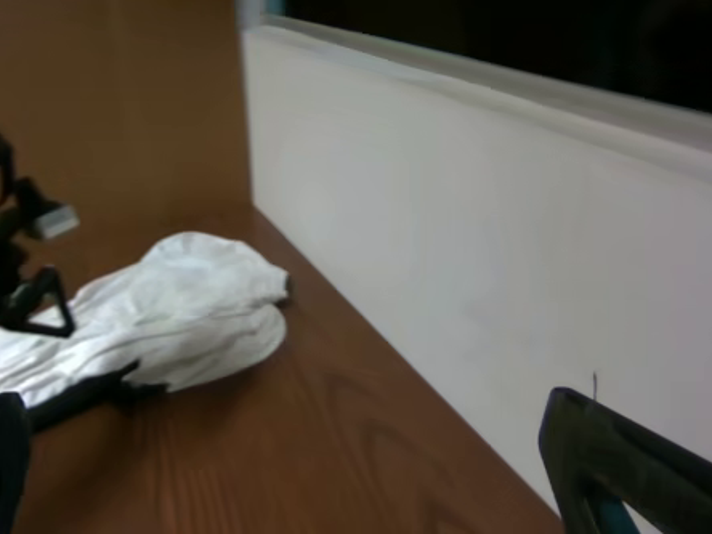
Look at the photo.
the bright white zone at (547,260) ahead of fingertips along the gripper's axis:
32.6cm
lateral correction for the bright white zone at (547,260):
right
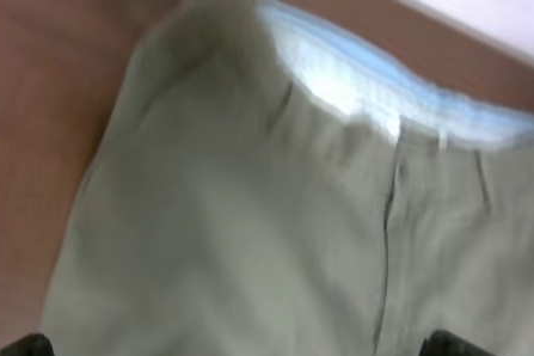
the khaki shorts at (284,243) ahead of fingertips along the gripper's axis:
16.5cm
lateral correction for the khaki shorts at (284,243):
right
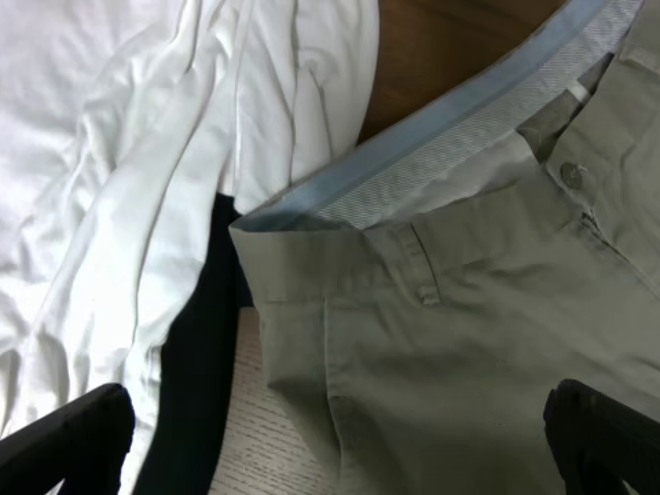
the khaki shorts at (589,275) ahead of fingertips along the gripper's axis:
16.4cm
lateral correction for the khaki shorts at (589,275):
right
